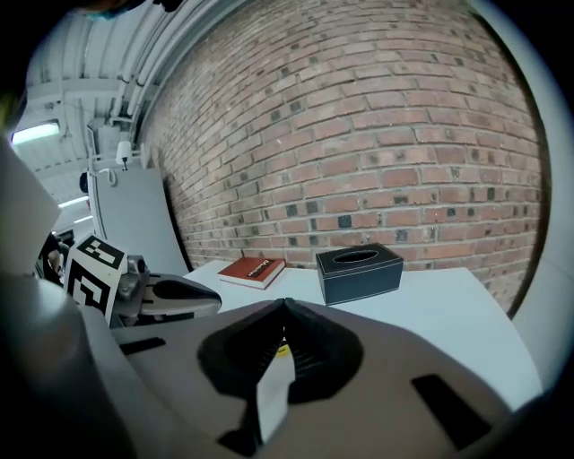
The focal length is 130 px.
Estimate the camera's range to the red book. 48.6 centimeters
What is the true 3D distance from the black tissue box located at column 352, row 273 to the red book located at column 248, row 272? 36.1 centimeters
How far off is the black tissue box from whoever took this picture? 27.4 centimeters
